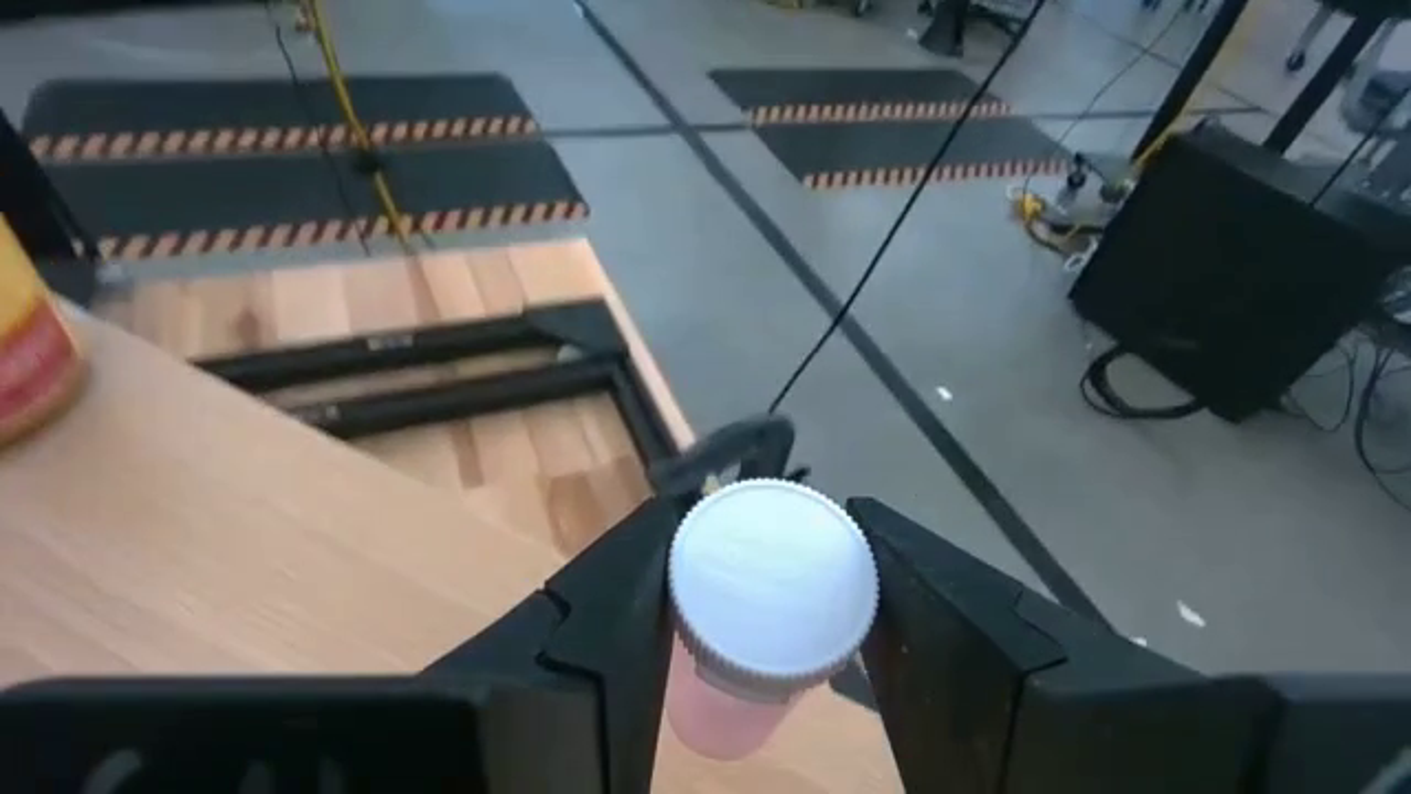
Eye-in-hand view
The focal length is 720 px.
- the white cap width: 0.027 metres
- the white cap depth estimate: 0.089 metres
